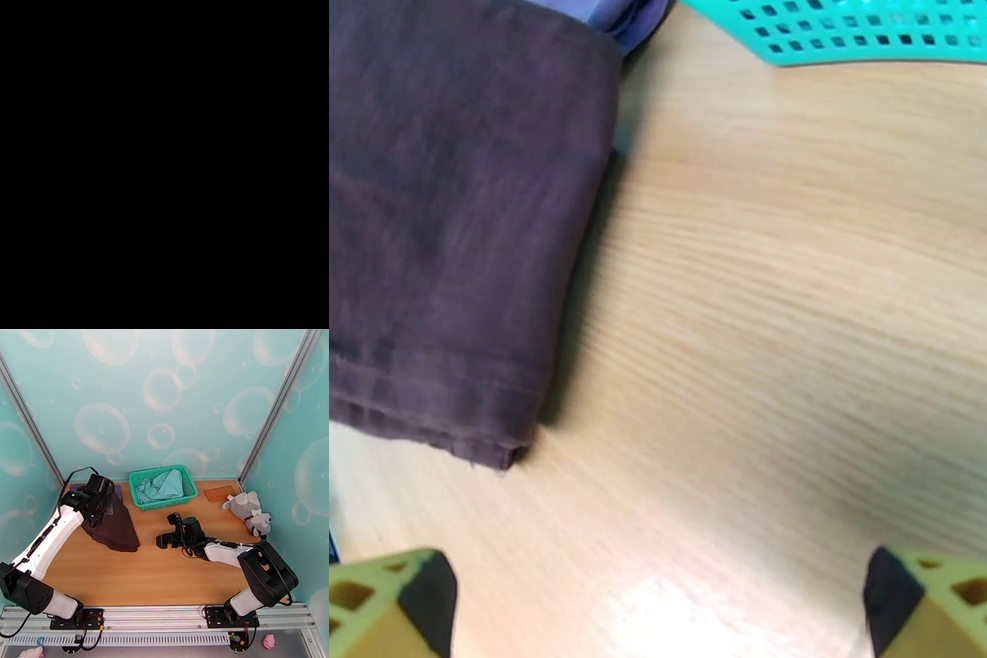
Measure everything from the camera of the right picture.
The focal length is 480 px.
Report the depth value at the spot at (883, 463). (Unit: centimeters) 12.9 cm
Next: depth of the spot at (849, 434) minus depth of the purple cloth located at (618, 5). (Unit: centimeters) -12.9 cm
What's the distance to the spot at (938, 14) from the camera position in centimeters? 12.4 cm
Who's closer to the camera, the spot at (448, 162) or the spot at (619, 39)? the spot at (448, 162)
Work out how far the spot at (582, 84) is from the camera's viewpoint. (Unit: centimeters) 21.4 cm
